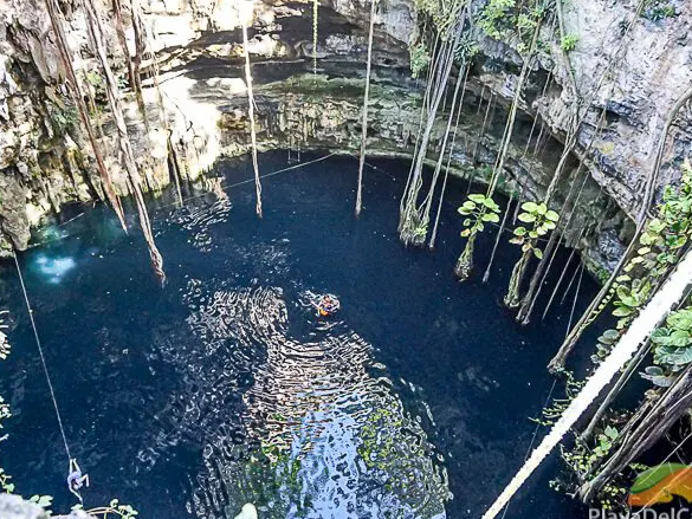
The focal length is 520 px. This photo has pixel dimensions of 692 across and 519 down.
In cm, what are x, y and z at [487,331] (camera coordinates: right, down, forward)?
(191, 97, 727)

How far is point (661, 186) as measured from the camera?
19.9 feet

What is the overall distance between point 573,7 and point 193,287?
633 centimetres

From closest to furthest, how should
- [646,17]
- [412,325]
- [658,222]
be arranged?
[658,222], [646,17], [412,325]

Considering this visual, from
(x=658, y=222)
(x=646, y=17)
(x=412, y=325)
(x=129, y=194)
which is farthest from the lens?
(x=129, y=194)

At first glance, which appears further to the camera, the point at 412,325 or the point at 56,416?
the point at 412,325

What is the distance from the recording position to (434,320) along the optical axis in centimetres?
738

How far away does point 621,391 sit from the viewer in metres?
6.53

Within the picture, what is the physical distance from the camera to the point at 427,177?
1025 centimetres

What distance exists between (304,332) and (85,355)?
2.87 m

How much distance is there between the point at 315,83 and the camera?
10477 millimetres

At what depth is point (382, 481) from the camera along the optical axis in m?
5.67

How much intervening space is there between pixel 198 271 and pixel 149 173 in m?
2.54

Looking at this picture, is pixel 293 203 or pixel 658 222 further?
pixel 293 203

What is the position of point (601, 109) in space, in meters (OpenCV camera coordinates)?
(3.15, -1.87, 6.63)

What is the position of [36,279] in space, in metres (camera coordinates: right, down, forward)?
(-4.70, 0.31, 7.60)

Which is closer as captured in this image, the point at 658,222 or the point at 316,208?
the point at 658,222

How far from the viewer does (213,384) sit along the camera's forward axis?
20.9 feet

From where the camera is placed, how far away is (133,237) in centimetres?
841

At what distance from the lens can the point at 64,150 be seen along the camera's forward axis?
827cm

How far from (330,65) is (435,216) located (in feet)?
12.6

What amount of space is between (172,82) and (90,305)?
4.79 m

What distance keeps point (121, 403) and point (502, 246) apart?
6103mm
